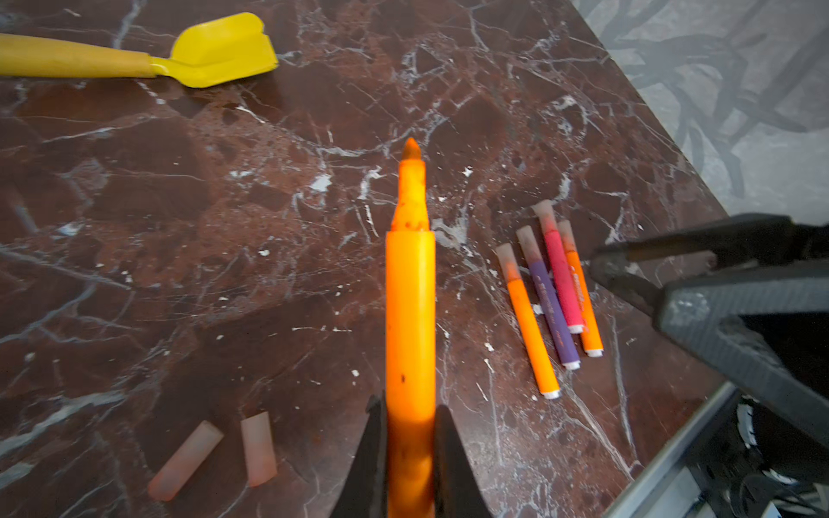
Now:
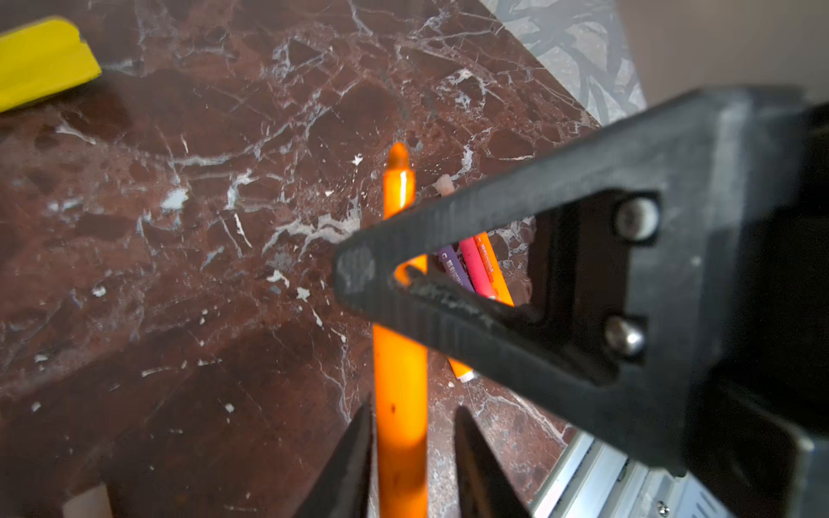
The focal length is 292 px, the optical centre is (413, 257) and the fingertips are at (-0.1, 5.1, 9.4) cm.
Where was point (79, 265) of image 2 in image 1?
[250, 227]
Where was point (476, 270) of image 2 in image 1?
[567, 296]
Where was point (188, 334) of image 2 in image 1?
[326, 302]
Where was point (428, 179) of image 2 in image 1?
[528, 200]
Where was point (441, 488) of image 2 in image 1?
[519, 488]
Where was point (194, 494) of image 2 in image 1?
[326, 437]
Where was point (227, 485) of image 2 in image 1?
[351, 437]
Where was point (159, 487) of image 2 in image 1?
[302, 425]
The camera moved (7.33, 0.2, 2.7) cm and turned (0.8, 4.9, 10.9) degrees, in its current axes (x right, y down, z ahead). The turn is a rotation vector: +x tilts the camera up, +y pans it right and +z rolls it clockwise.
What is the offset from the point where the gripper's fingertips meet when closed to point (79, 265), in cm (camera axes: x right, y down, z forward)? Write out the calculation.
In image 1: (250, 227)
Lens distortion: small
Corrected for the turn = (250, 227) rotated by (-0.8, -4.9, -10.9) degrees = (213, 265)
Shift in x = 213 - 79 = 134 px
Pixels from centre = 213 - 413 = -200 px
Depth = (focal length * move right - pixels from centre * move ahead) / shift = (292 * 7.33 - (-200) * 2.7) / 134 = (2140.36 - (-540)) / 134 = 2680.36 / 134 = 20.0 cm
Right of the camera = (x - centre x) * depth / focal length = (79 - 413) * 20.0 / 292 = -22.9 cm
Down from the camera = (y - centre y) * depth / focal length = (265 - 257) * 20.0 / 292 = 0.5 cm
Offset = (right, down, depth) - fingertips = (-22.9, 0.5, 20.0) - (-0.1, 5.1, 9.4) = (-22.8, -4.6, 10.6) cm
Between the fingers? no
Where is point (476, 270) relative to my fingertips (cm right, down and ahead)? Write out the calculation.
In image 1: (567, 296)
Lens distortion: small
Corrected for the turn = (567, 296) rotated by (-0.8, -4.9, -10.9) degrees = (541, 272)
Shift in x = 541 - 476 = 65 px
Pixels from centre = 541 - 413 = 128 px
Depth = (focal length * move right - pixels from centre * move ahead) / shift = (292 * 7.33 - 128 * 2.7) / 65 = (2140.36 - 345.6) / 65 = 1794.76 / 65 = 27.6 cm
Right of the camera = (x - centre x) * depth / focal length = (476 - 413) * 27.6 / 292 = 6.0 cm
Down from the camera = (y - centre y) * depth / focal length = (270 - 257) * 27.6 / 292 = 1.2 cm
Offset = (right, down, depth) - fingertips = (6.0, 1.2, 27.6) - (-0.1, 5.1, 9.4) = (6.1, -3.9, 18.2) cm
Between the fingers? no
